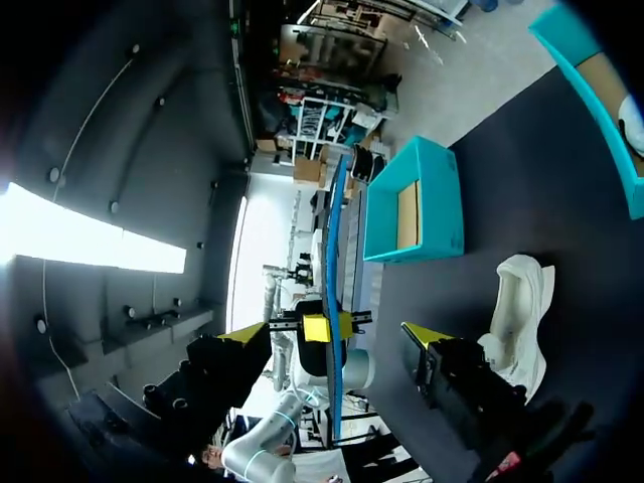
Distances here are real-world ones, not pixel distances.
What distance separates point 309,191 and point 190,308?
3814 millimetres

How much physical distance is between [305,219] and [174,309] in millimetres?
3425

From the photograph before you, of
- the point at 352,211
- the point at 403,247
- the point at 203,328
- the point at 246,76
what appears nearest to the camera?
the point at 403,247

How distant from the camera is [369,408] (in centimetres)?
165.2

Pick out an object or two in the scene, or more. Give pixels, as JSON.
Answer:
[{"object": "insole", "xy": [521, 322]}]

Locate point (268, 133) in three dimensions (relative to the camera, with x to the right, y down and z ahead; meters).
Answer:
(-1.504, -2.548, 4.044)

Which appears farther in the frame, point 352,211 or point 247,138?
point 247,138

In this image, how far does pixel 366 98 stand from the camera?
97.77 inches

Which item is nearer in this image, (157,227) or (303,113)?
(157,227)

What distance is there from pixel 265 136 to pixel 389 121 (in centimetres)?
273.6

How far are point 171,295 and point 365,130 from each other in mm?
4646

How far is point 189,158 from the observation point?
9.527 feet

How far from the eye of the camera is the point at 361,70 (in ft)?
12.384

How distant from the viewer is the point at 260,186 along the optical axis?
4.772 m

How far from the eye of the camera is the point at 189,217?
3.459m

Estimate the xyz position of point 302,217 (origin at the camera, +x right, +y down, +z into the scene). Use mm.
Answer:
(-755, -678, 4705)

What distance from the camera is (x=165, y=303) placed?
271.6cm

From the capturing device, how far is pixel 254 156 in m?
4.695
